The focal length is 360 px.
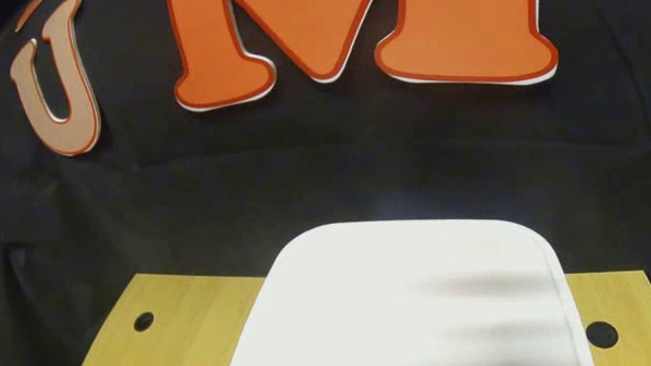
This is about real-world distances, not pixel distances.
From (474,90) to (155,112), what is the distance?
0.325 metres

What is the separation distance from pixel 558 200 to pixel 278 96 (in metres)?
0.322

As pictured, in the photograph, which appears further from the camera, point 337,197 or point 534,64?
point 337,197

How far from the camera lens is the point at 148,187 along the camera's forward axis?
1.516 feet

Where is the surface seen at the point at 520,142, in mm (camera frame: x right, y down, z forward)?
(178, -51, 295)

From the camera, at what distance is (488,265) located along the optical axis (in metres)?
0.201

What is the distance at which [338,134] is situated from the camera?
0.339m

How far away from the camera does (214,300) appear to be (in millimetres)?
591

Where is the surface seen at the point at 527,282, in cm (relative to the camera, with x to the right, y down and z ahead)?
(12.2, 6.7, 17.9)

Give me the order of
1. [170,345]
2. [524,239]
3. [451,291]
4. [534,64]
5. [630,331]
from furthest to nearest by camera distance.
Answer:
[170,345]
[630,331]
[534,64]
[524,239]
[451,291]

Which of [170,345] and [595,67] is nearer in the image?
[595,67]

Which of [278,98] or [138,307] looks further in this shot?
[138,307]

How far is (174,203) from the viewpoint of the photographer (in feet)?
1.570

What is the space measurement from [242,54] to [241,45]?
11 mm

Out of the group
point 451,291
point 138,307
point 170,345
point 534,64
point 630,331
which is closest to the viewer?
point 451,291

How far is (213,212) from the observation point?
477 mm

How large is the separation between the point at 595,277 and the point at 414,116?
0.432 meters

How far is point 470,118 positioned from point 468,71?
0.055m

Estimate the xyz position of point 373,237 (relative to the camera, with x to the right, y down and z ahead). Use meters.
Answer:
(0.035, 0.045, 0.253)

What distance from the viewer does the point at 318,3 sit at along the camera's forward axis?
243 mm

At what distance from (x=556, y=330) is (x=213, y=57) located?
354 millimetres

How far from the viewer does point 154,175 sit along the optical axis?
0.439m

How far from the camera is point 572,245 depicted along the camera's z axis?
0.383m
